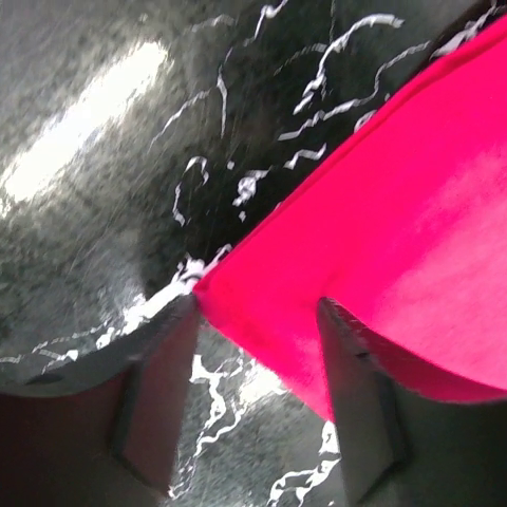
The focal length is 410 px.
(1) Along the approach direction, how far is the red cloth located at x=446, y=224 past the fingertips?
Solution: roughly 2.1cm
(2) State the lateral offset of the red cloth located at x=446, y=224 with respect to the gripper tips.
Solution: 6.7cm to the right
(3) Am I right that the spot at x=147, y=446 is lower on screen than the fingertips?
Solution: yes
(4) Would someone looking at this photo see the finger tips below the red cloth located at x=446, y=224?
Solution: yes
